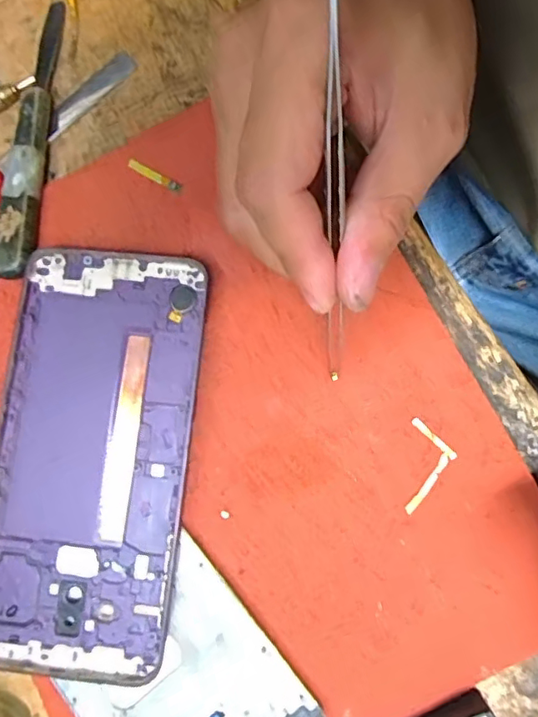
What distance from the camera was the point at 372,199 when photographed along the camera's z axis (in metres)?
0.171

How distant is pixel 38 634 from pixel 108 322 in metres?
0.119

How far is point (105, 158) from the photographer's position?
9.61 inches

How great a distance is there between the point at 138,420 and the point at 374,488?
95mm

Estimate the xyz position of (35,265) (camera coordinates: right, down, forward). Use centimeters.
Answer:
(-9.5, -3.8, 23.0)

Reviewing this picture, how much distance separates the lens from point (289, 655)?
210 mm

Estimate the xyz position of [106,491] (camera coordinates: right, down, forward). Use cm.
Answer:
(-6.2, 5.1, 21.8)

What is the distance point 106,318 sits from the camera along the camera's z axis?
0.745 feet

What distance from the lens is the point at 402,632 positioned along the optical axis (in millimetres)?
209

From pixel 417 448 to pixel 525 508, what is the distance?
0.147ft

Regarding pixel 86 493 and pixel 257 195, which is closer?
pixel 257 195

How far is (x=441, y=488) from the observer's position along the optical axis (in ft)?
0.700

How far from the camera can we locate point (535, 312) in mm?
392

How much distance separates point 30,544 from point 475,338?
19.1cm

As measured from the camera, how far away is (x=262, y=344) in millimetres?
228

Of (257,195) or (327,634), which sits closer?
(257,195)

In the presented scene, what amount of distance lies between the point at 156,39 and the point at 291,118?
143 millimetres

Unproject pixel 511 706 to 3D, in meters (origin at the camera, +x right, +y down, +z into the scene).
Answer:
(0.089, 0.128, 0.207)

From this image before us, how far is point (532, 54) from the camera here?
27.1 cm

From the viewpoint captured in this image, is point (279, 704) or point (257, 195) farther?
point (279, 704)

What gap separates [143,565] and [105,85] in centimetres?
20.7
